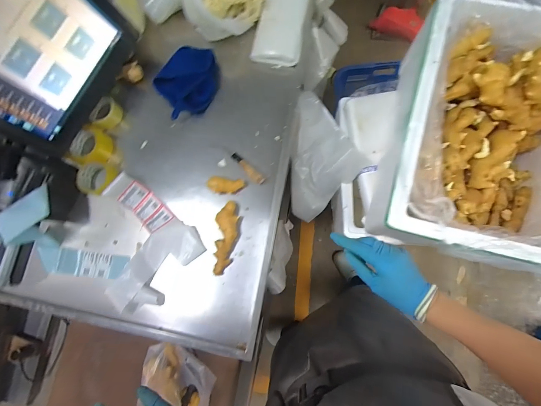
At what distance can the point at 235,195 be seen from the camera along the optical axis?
0.68 m

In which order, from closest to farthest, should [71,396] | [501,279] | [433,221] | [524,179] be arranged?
[433,221] → [524,179] → [71,396] → [501,279]

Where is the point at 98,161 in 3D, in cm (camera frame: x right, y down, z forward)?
(-49.4, -11.9, 75.0)

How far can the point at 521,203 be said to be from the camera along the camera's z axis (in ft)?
1.93

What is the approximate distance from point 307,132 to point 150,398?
0.72m

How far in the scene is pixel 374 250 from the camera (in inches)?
15.52

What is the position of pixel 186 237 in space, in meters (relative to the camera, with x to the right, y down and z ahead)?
(-0.210, 0.086, 0.651)

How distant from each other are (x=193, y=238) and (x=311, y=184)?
0.38m

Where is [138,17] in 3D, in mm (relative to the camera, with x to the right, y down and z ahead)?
(-379, -533, 750)

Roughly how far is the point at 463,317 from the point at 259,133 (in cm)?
57.3

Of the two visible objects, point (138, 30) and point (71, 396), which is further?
point (71, 396)

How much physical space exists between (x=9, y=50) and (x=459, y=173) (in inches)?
41.48

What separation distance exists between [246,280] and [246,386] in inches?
19.16

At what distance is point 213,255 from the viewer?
65.3 cm

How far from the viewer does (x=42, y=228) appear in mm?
703

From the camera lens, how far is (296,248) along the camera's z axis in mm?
1403

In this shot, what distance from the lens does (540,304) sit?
4.072 ft

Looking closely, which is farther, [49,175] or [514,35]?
[49,175]

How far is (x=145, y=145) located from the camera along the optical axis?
729 millimetres

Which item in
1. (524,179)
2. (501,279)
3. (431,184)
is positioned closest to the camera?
(431,184)

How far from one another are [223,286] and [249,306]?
0.08 metres

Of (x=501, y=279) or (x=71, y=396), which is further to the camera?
(x=501, y=279)

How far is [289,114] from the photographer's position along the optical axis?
0.69 meters
